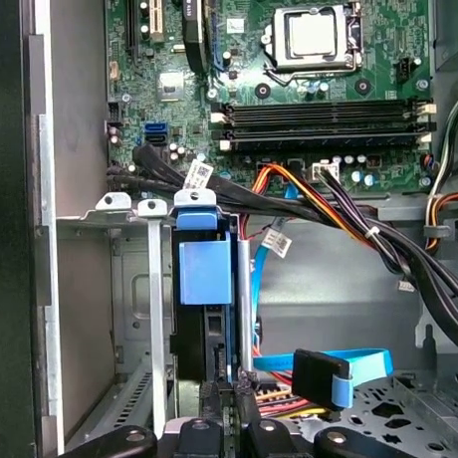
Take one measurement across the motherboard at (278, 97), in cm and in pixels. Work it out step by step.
Physical span ≈ 24.2 cm
Edge pixels: (109, 97), (430, 97)
Span in pixels = 430 − 109 = 321 px
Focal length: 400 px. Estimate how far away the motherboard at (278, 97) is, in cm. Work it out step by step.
Depth = focal length × physical span / span in pixels = 400 × 24.2 / 321 = 30.2 cm
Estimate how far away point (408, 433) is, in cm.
23.3
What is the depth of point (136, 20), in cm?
29.8
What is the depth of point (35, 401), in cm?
15.2
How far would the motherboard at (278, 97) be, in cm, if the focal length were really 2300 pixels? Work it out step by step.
Depth = focal length × physical span / span in pixels = 2300 × 24.2 / 321 = 173.4 cm
